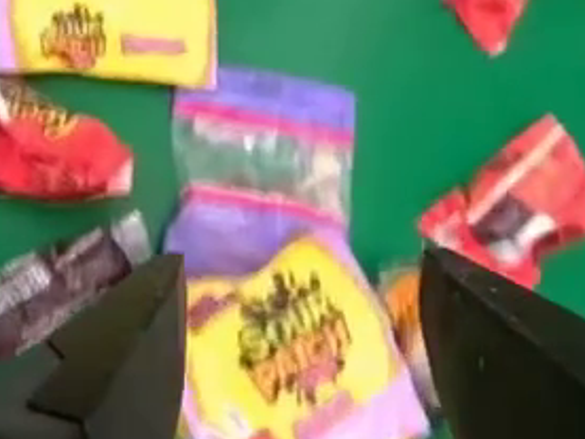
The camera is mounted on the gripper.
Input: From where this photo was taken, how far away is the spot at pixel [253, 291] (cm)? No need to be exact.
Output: About 23 cm
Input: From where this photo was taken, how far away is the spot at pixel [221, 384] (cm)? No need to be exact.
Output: About 21 cm
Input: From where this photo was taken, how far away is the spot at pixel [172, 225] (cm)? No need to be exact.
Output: About 24 cm
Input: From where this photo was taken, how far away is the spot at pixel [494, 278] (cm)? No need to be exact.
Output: About 10 cm
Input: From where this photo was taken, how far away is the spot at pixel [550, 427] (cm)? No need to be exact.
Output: About 7 cm
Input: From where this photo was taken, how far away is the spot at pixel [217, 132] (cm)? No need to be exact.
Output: About 25 cm
